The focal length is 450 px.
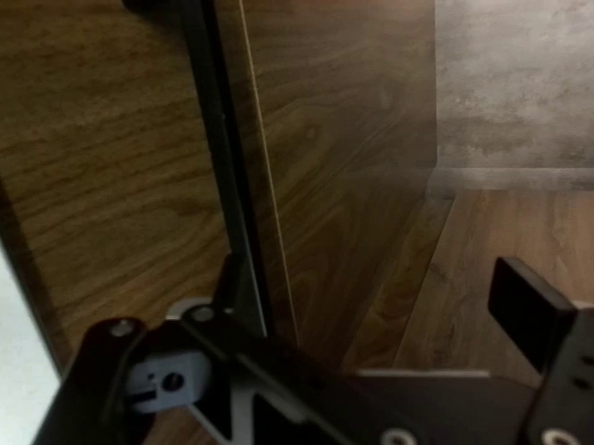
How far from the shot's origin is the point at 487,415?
86 mm

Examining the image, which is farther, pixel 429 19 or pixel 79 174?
pixel 429 19

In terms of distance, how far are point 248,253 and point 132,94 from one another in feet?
0.27

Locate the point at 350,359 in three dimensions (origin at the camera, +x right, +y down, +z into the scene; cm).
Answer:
(5.1, 13.3, 44.0)

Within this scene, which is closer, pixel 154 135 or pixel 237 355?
pixel 237 355

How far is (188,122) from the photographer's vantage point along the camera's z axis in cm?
19.4

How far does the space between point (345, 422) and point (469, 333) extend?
1.364ft

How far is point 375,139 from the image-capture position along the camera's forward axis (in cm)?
46.3

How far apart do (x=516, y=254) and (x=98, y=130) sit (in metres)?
0.55

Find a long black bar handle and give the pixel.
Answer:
[216, 118]

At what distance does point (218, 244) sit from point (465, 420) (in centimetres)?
15.4

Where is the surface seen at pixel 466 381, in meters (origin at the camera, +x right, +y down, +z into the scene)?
(0.035, 0.033, 0.095)

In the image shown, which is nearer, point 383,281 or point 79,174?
point 79,174

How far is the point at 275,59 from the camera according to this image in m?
0.26

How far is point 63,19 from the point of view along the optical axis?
5.46 inches

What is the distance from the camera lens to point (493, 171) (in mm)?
866

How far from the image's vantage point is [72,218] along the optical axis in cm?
14.5

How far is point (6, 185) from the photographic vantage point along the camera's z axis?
126mm
